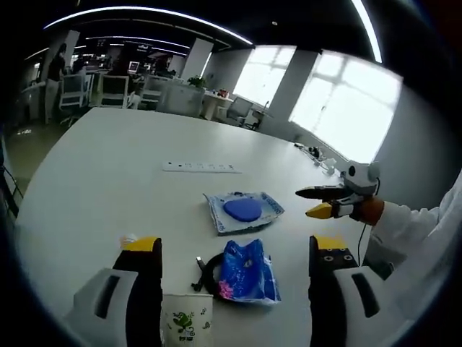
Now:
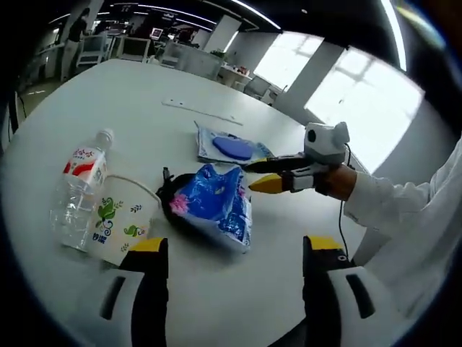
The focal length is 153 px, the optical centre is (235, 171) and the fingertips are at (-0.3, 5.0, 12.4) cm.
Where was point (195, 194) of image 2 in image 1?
[232, 276]
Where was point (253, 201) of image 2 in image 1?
[272, 258]
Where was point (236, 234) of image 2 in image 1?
[270, 296]
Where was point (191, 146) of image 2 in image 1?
[206, 220]
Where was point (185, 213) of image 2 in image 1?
[235, 298]
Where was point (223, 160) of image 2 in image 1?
[240, 229]
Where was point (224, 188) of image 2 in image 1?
[252, 261]
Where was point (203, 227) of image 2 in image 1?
[248, 301]
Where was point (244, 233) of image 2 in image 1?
[274, 292]
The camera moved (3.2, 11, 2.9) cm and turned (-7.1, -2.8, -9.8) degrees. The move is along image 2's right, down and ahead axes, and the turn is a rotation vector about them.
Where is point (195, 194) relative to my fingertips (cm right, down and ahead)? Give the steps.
In image 1: (232, 276)
Lens distortion: too large to triangulate
Depth by eye ≈ 19.6 cm
Right of the camera ≈ -5.4 cm
Down from the camera ≈ 3.0 cm
Offset = (right, down, depth) − fingertips = (-5.4, 3.0, 19.6) − (-0.3, 5.0, 12.4) = (-5.1, -2.0, 7.2) cm
If I closed now, would that point be between the fingertips? no
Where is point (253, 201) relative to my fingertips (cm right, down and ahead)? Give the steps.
In image 1: (272, 258)
Lens distortion: too large to triangulate
Depth by eye ≈ 28.8 cm
Right of the camera = (x − centre x) × depth / focal length = (253 − 235) × 28.8 / 153 = 3.4 cm
Down from the camera = (y − centre y) × depth / focal length = (201 − 171) × 28.8 / 153 = 5.6 cm
Offset = (right, down, depth) − fingertips = (3.4, 5.6, 28.8) − (-0.3, 5.0, 12.4) = (3.7, 0.6, 16.4) cm
If I closed now, would that point be between the fingertips? no
